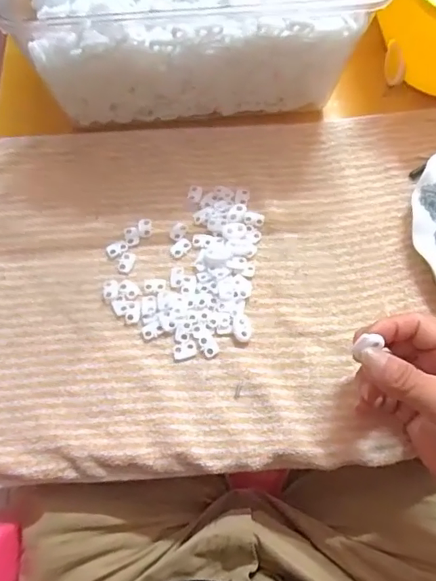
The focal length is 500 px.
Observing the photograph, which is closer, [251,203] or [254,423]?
[254,423]

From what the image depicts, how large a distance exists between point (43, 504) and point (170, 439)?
0.148 m

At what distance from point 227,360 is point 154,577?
17.6cm

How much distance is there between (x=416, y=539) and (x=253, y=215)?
0.302 metres

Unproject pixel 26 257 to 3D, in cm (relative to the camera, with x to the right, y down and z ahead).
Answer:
(-17.0, -2.9, 43.9)

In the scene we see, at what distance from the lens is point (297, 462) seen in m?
0.376

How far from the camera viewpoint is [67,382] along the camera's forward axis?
400 millimetres

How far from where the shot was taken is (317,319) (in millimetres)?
419

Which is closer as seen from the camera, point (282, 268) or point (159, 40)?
point (159, 40)

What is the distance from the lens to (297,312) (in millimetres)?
422

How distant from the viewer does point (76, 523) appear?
0.402m

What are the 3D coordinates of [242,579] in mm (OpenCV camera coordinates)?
(19, 225, 386)

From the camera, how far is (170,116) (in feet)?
1.591

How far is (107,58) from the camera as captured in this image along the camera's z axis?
400mm

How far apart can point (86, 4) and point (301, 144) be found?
0.223m

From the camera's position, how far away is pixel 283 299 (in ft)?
1.398

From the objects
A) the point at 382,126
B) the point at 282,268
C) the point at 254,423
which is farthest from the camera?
the point at 382,126

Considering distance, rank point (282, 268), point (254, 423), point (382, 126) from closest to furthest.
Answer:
point (254, 423) < point (282, 268) < point (382, 126)

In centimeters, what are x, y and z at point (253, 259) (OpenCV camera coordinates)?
(3.1, -2.7, 43.7)

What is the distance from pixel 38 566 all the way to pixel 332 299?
318 millimetres

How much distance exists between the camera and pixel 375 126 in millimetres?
493

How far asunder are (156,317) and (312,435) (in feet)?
0.516

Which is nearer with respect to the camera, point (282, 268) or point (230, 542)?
point (230, 542)
